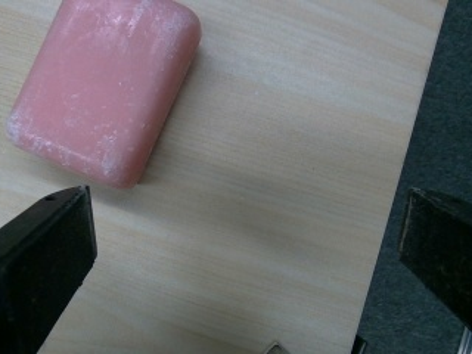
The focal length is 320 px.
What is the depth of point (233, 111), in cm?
14.9
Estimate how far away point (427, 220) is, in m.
0.08
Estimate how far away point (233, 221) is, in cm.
14.8
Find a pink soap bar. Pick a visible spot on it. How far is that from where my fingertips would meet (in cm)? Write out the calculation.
Where the fingertips would meet: pixel (243, 195), depth ≈ 11.2 cm
Pink soap bar: pixel (102, 84), depth ≈ 12.2 cm
Forward = object depth - fingertip depth = 12.2 - 11.2 = 1.0 cm
Right of the fingertips ≈ -5.3 cm
Down from the fingertips ≈ -4.2 cm
Distance = sqrt(forward^2 + right^2 + down^2) = sqrt(1.0^2 + (-5.3)^2 + (-4.2)^2) = 6.8 cm
